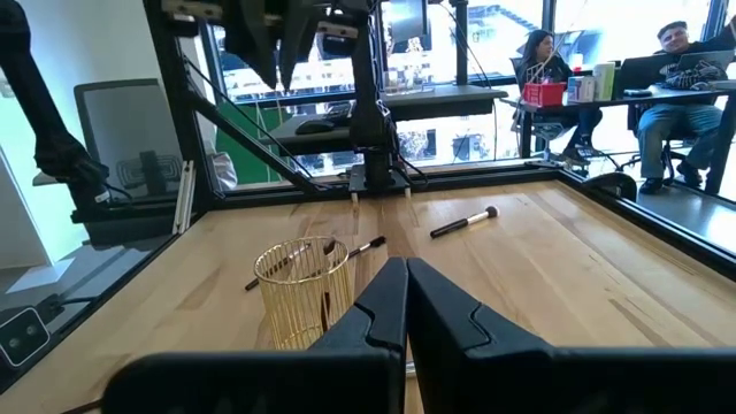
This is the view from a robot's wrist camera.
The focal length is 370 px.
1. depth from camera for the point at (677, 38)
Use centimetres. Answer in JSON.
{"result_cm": 265.6}
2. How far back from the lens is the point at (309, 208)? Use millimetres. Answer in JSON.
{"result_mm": 724}
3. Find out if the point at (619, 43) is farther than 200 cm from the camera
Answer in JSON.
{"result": true}
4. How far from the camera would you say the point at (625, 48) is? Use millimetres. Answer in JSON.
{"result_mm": 3201}
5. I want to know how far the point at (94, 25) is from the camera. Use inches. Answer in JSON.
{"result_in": 97.4}
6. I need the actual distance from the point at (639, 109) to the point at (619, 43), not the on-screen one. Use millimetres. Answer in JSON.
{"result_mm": 795}
